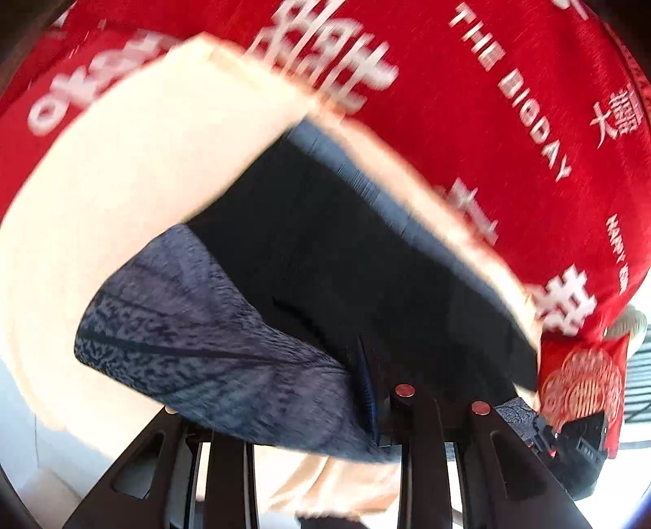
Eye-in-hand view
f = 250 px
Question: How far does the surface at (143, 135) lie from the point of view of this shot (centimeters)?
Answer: 18.0

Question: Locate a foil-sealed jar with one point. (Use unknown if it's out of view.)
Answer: unknown

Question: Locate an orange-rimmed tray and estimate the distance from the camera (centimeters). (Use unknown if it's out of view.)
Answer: unknown

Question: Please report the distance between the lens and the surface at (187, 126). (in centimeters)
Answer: 20.7

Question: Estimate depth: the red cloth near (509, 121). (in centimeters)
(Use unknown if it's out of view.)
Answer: 22.2

